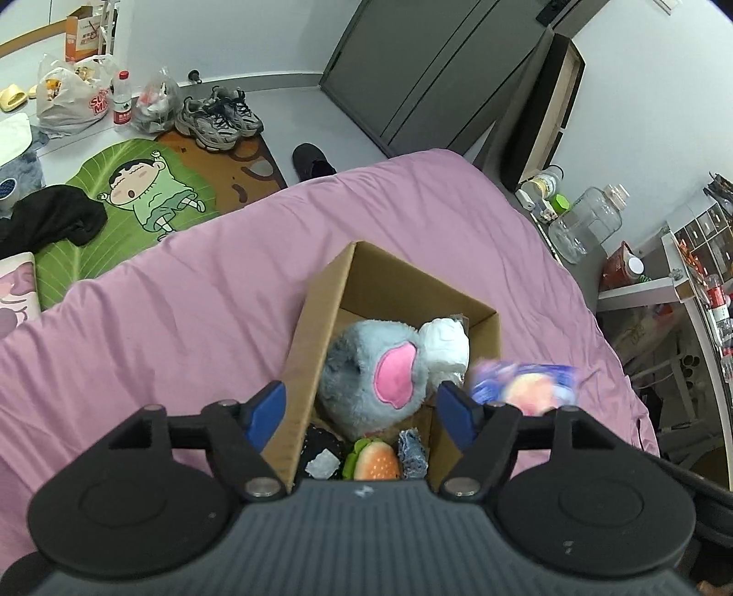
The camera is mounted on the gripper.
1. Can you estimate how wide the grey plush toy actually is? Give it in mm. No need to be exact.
92
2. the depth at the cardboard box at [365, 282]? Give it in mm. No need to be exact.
304
